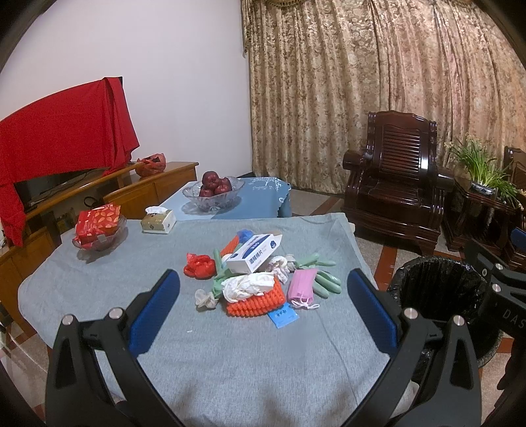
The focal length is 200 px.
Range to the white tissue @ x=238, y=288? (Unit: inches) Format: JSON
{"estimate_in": 13.6}
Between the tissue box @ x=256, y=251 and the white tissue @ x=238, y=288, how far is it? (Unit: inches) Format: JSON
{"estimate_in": 3.1}
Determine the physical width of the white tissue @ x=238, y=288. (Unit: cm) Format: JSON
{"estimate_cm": 4.1}
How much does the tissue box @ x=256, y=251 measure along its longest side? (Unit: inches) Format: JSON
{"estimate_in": 4.6}
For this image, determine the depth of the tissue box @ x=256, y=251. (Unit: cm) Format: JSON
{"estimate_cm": 38.5}
